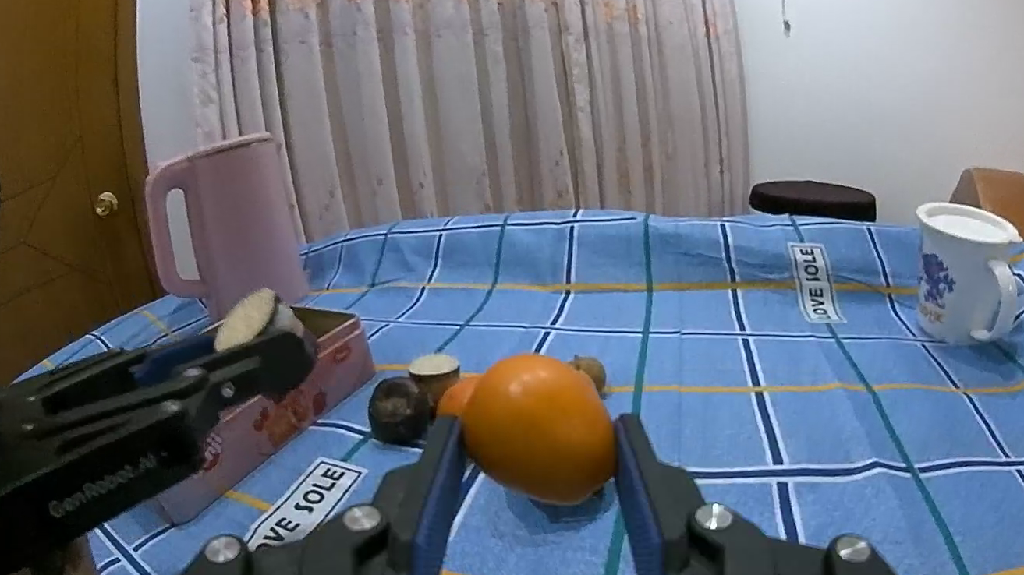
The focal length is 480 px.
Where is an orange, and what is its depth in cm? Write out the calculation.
Pixel: (540, 438)
Opposite edges: (519, 490), (569, 366)
Size in the image = √((569 − 519)² + (490 − 366)²) = 134 px
Real size ≈ 3.1 cm
Distance from the camera = focal length × real size ÷ size in the image = 480 × 3.1 ÷ 134 = 11.1 cm
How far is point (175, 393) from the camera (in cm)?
10.4
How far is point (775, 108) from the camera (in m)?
2.180
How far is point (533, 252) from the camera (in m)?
0.488
